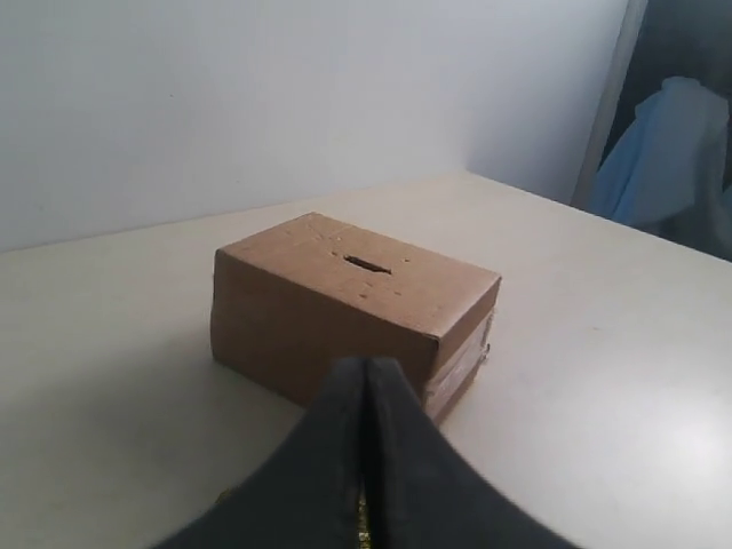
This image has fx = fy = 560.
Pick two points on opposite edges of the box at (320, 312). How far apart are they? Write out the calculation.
Real size ≈ 23.5 cm
Opposite edges: (214, 277), (480, 365)
Apparent size = √((480 − 214)² + (365 − 277)²) = 280 px
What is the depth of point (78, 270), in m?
0.603
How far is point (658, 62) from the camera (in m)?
1.776
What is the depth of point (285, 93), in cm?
77.8
